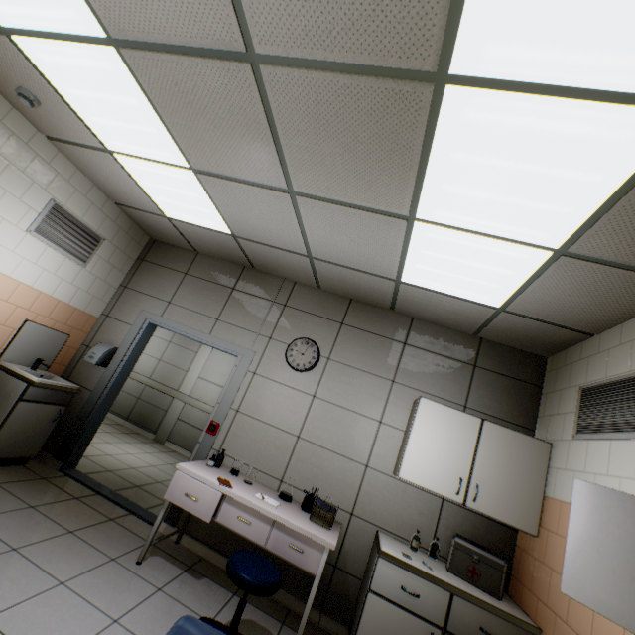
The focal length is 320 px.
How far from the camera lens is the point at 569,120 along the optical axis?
142 cm

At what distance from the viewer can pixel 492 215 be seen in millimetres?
2068

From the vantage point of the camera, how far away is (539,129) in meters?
1.50

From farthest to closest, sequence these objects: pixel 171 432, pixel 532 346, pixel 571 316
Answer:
pixel 171 432 > pixel 532 346 > pixel 571 316

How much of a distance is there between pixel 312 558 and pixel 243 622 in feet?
2.51

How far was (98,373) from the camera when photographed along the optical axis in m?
4.28

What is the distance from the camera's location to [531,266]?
2.36 m

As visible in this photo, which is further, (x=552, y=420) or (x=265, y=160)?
(x=552, y=420)

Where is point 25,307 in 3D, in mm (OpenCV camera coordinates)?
(-3388, -121, 3682)

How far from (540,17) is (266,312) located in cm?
361

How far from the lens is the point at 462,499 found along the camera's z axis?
2.84 meters

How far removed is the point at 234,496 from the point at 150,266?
11.8 ft

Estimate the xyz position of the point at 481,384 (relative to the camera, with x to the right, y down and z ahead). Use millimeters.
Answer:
(1855, 756, 3586)

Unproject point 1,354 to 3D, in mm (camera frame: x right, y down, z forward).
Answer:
(-3579, 421, 3596)

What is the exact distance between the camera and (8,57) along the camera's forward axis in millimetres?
2445

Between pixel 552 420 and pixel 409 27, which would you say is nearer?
pixel 409 27

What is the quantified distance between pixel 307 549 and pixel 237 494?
74 cm

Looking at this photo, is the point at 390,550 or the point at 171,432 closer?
the point at 390,550

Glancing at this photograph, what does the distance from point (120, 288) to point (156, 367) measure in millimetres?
3524

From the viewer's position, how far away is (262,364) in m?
4.02

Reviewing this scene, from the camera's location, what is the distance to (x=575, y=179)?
64.9 inches

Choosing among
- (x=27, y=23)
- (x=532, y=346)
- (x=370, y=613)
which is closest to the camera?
(x=27, y=23)

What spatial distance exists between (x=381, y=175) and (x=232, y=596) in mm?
3767
